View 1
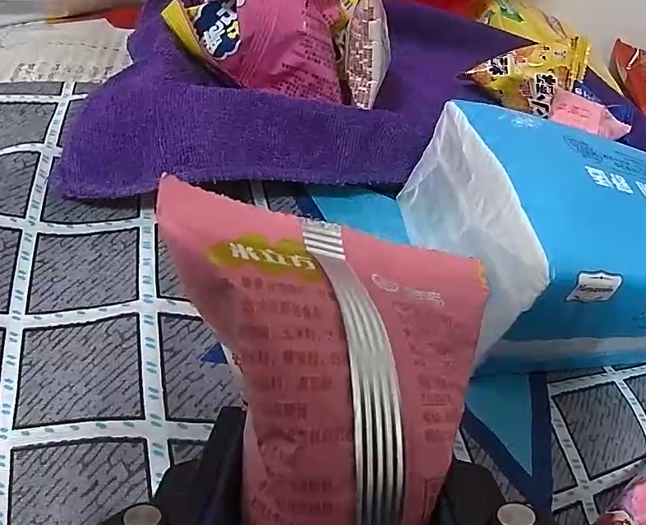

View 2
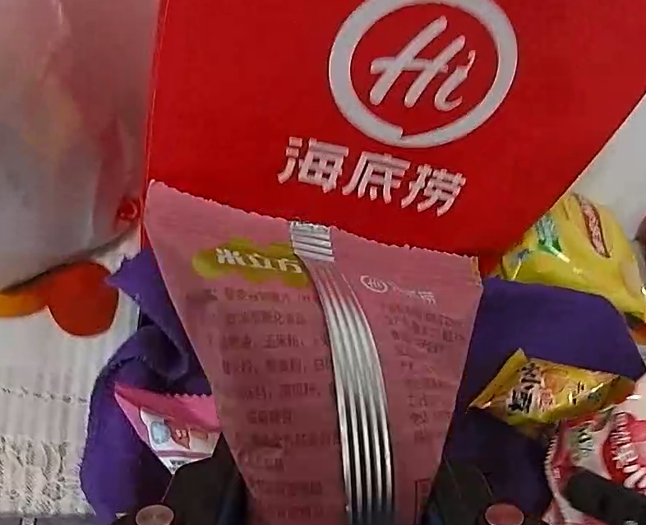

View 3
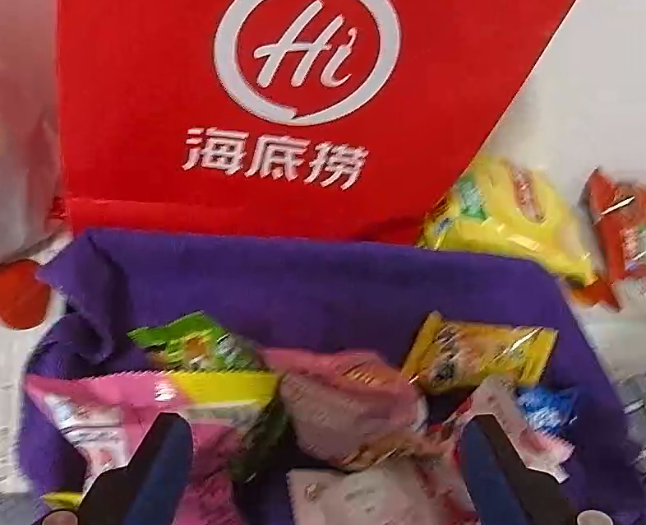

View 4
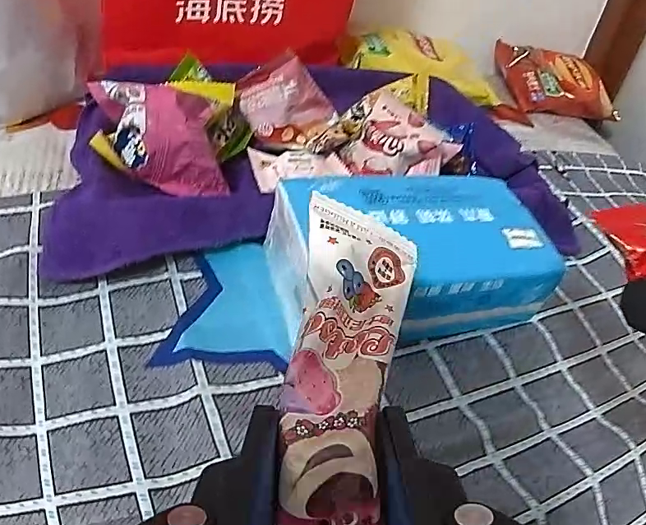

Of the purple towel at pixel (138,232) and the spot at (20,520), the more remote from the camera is the purple towel at pixel (138,232).
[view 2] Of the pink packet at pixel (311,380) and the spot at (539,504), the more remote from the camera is the spot at (539,504).
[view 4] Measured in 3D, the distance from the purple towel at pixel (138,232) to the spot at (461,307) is 17.9 cm.
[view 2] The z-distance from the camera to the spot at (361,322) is 9.0 cm.
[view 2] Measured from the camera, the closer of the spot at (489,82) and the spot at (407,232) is the spot at (489,82).
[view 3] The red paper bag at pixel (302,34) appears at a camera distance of 20.5 cm.
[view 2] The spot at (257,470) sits 7.9 cm from the camera.
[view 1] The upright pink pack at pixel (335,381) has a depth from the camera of 8.0 cm.
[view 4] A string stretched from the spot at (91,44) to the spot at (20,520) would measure 42.1 cm.
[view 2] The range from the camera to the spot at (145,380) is 20.0 cm.
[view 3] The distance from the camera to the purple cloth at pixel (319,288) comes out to 31.1 cm.
